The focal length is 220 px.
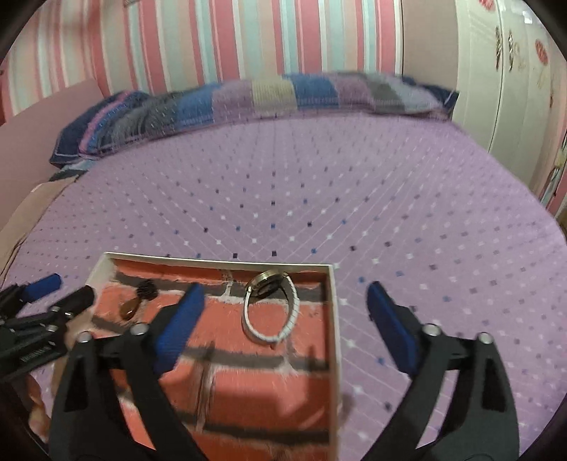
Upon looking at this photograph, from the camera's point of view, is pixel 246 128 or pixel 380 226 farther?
pixel 246 128

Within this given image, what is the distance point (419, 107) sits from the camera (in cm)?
76.5

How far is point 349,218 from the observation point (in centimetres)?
33.0

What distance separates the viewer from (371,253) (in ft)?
0.912

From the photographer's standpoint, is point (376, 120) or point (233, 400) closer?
point (233, 400)

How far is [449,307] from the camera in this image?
0.198 meters

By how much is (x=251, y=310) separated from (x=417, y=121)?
97.4 cm

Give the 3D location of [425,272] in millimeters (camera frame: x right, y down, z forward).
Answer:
(189, 62, 243)

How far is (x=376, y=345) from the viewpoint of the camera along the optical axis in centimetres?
18.9

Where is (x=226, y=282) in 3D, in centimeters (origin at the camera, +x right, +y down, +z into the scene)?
(-7.0, 7.1, 26.1)

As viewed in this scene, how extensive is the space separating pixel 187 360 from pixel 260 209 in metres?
0.252

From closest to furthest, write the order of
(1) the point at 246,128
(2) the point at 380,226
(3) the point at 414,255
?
1. (3) the point at 414,255
2. (2) the point at 380,226
3. (1) the point at 246,128

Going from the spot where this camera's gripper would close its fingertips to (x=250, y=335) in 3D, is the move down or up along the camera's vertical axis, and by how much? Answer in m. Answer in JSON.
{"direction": "down", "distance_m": 0.079}

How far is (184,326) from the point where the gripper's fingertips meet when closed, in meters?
0.064

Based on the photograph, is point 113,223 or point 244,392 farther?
point 113,223

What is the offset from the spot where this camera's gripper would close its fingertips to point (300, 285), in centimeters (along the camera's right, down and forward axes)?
(2.0, 3.4, 12.2)

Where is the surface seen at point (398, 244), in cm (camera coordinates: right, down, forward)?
(16.6, 2.7, 28.3)

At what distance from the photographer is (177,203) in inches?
15.54

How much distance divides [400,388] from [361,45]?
1.658 m

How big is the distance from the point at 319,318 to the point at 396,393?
0.121 metres

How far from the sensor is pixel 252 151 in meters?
0.540

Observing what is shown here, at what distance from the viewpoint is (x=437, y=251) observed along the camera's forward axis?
0.263 metres

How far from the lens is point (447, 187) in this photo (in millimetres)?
376

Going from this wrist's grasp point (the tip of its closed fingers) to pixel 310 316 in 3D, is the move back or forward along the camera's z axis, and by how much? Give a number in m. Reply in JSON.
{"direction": "forward", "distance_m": 0.093}

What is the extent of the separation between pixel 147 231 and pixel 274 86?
735mm

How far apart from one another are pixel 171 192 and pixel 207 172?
0.314 ft

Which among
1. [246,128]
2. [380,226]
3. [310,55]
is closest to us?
[380,226]
